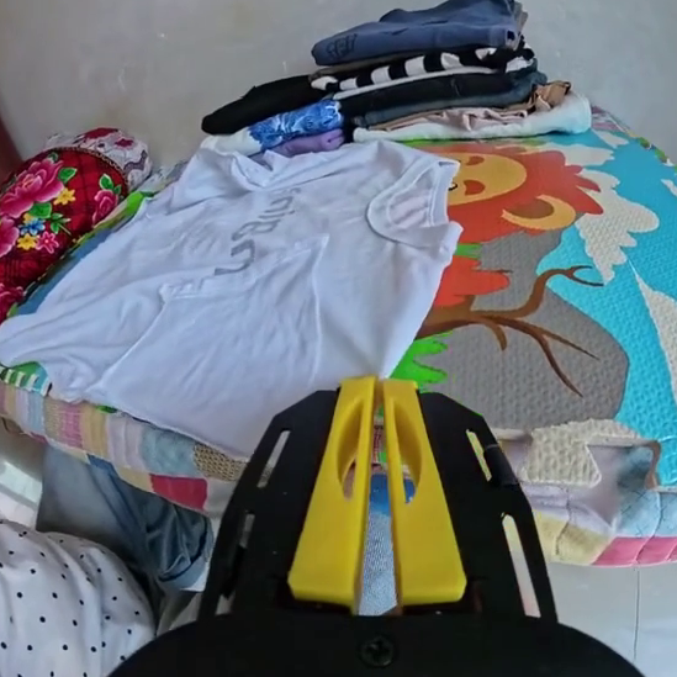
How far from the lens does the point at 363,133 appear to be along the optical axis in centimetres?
66.7

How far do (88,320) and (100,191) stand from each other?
801 millimetres

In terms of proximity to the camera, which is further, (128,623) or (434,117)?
(434,117)

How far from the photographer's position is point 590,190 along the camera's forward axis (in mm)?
337

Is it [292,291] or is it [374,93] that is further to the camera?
[374,93]

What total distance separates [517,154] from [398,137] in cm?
26.1

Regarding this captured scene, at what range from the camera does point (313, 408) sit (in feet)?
0.330

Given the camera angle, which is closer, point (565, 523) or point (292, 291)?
point (565, 523)

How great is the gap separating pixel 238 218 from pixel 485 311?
1.277ft

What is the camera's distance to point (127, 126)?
1.088 m

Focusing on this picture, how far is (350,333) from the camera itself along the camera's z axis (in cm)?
25.9

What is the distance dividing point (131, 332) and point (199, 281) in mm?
98

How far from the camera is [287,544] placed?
0.205 feet

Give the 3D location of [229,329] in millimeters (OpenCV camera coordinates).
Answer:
(-97, -9, 306)

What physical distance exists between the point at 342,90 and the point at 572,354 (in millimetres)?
680

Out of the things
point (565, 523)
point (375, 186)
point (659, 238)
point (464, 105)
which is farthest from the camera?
point (464, 105)

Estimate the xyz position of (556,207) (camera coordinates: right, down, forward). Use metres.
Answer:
(0.234, -0.151, 0.322)

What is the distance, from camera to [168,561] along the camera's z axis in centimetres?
60.8

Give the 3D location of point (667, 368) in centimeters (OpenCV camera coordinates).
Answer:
(21.8, 1.2, 16.5)

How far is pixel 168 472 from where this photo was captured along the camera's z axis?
0.969 feet

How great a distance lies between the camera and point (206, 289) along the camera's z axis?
0.363 meters

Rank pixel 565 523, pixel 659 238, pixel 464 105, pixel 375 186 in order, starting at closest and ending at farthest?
pixel 565 523 < pixel 659 238 < pixel 375 186 < pixel 464 105

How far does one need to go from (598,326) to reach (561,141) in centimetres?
49.0
